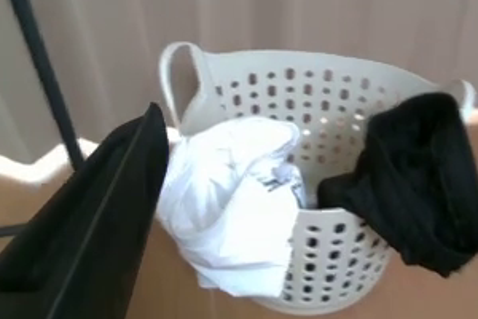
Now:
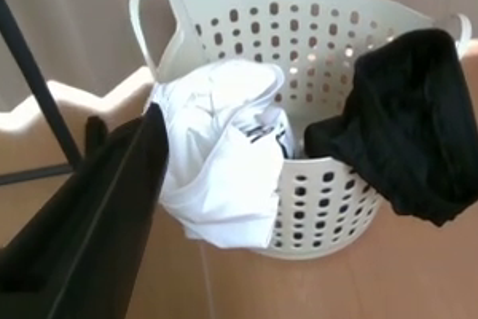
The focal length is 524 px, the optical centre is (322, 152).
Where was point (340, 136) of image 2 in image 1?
[352, 188]
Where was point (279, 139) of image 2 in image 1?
[294, 190]
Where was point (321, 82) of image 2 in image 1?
[332, 144]
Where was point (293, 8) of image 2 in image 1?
[308, 74]
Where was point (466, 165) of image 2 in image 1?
[470, 219]
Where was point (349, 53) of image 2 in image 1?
[359, 117]
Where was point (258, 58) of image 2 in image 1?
[274, 118]
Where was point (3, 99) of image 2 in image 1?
[29, 152]
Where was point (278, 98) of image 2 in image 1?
[291, 158]
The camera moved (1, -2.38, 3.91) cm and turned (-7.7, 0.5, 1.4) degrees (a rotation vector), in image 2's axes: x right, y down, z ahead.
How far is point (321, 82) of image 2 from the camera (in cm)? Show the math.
In image 1: (332, 144)
Lens distortion: small
Corrected for the turn = (332, 144) rotated by (7.7, -0.5, -1.4) degrees = (326, 73)
Shift in y = 73 - 82 = -9 px, too small to triangulate
Depth ≈ 100.2 cm
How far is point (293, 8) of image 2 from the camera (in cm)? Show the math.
In image 1: (308, 74)
Lens distortion: small
Corrected for the turn = (308, 74) rotated by (7.7, -0.5, -1.4) degrees = (300, 1)
Shift in x = 300 - 293 = 7 px, too small to triangulate
Depth ≈ 89.7 cm
